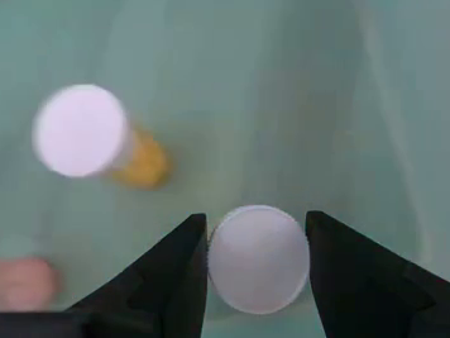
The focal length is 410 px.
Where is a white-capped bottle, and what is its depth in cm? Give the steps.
Position in the image: (257, 258)
Endpoints: (259, 205), (259, 314)
Size in the image = 314 - 205 = 109 px
Physical size ~ 2.6 cm
Depth = focal length * physical size / size in the image = 410 * 2.6 / 109 = 9.8 cm
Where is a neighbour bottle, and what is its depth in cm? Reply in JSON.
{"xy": [82, 132], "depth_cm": 10.9}
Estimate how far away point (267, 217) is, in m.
0.100
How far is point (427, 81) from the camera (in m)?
0.164
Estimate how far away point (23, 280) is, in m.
0.153
